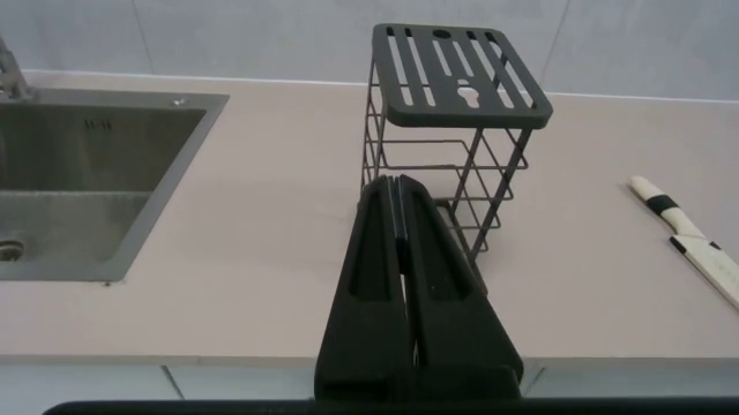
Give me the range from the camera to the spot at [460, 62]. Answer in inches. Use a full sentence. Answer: From the lens, the spot at [460, 62] is about 10.7 inches away.
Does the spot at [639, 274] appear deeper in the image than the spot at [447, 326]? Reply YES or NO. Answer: YES
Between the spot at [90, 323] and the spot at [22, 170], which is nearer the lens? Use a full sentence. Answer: Of the spot at [22, 170] and the spot at [90, 323], the lower depth value goes to the spot at [90, 323].
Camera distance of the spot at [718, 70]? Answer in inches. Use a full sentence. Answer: Measured from the camera, the spot at [718, 70] is 30.3 inches away.
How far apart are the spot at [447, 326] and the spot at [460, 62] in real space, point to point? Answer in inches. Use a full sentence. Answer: The Euclidean distance from the spot at [447, 326] to the spot at [460, 62] measures 9.6 inches.
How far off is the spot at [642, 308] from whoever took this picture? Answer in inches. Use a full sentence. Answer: The depth of the spot at [642, 308] is 14.7 inches.
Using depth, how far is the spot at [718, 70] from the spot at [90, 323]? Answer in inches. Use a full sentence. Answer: Measured point to point, the spot at [718, 70] and the spot at [90, 323] are 44.4 inches apart.
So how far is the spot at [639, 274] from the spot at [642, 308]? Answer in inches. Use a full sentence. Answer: Going straight from the spot at [639, 274] to the spot at [642, 308] covers 1.9 inches.
